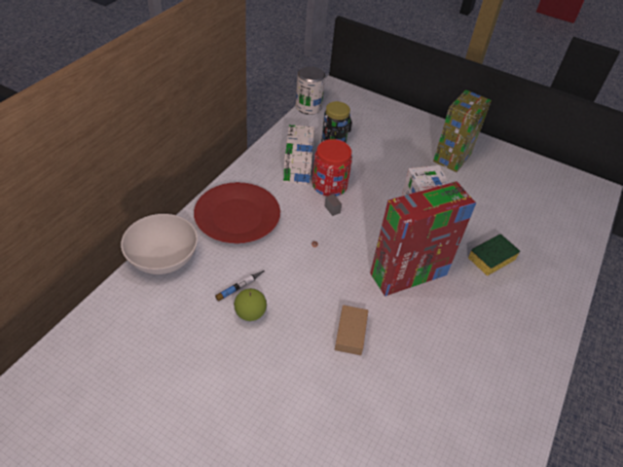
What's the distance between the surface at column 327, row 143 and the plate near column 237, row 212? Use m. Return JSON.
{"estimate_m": 0.26}

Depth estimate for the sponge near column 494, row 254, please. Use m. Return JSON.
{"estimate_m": 1.20}

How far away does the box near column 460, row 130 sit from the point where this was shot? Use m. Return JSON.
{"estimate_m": 1.34}

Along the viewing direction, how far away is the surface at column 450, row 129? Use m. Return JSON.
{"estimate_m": 1.36}

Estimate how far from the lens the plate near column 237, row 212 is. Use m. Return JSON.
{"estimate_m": 1.26}

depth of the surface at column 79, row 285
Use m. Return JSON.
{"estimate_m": 1.55}

